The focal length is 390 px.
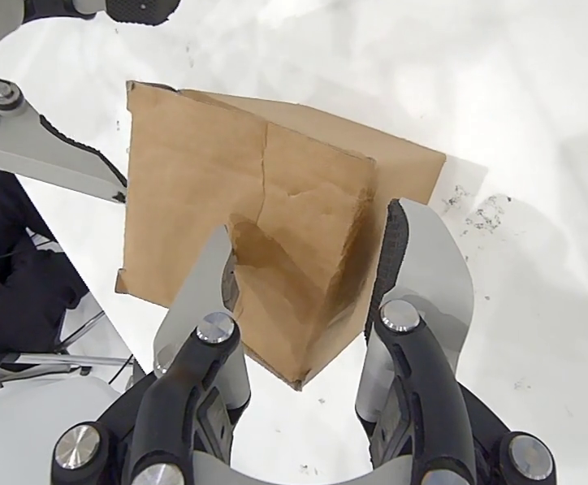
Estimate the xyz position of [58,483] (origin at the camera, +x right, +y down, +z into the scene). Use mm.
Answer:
(-40, 40, 68)

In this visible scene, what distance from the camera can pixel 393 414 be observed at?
0.257 feet

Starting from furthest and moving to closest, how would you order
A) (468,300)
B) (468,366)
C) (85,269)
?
(85,269) > (468,366) > (468,300)

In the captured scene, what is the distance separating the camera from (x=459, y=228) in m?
0.164

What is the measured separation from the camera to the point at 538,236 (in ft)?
0.477

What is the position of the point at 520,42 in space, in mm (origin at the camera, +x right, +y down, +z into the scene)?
(84, -75, 134)

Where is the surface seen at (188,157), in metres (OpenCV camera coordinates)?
(-0.033, -0.027, 0.122)

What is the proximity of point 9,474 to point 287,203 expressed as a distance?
1.313 ft

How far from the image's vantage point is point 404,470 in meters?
0.064

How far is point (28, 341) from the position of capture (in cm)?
92.3

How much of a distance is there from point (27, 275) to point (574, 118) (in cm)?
104.2

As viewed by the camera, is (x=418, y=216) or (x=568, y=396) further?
(x=568, y=396)

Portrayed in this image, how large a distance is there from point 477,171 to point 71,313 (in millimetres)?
1067

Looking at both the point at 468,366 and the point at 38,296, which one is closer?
the point at 468,366

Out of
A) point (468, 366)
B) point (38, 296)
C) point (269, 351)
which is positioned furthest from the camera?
point (38, 296)

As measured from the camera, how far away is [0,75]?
406 mm

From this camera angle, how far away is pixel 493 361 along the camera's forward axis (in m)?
0.167

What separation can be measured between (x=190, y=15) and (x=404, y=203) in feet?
0.673

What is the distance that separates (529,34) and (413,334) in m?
0.125

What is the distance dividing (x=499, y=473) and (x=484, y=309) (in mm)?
110

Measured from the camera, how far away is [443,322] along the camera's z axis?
0.083 m

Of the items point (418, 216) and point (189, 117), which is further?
point (189, 117)

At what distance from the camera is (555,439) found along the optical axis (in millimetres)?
157
